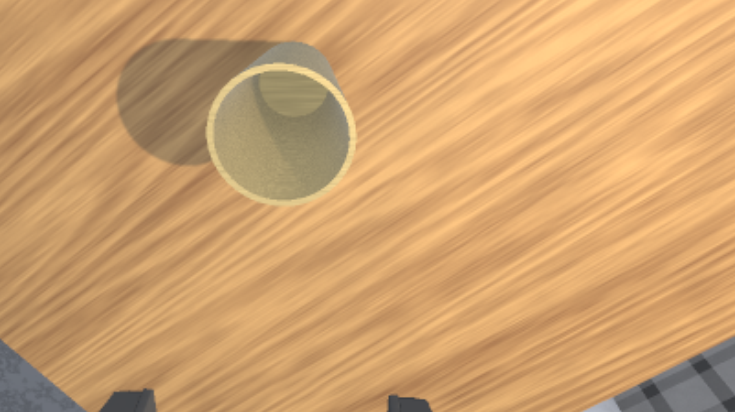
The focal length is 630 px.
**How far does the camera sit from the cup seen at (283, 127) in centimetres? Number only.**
37

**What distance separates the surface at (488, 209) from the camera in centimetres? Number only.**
42

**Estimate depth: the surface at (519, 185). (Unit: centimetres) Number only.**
42

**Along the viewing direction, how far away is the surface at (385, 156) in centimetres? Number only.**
40

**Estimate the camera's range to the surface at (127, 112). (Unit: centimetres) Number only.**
38

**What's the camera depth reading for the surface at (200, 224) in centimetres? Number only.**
42

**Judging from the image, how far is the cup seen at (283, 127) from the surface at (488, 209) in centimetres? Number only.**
15

